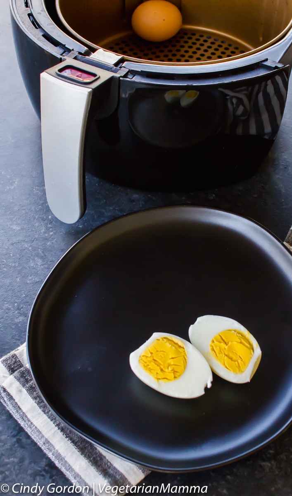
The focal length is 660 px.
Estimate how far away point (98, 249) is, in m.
0.517
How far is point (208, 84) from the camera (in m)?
0.475
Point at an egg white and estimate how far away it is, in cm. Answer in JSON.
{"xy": [182, 382], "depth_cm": 44.1}
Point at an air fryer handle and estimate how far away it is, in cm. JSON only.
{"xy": [69, 131], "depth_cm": 47.6}
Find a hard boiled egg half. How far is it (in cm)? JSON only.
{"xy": [171, 366], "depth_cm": 44.3}
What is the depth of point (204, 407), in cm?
44.2
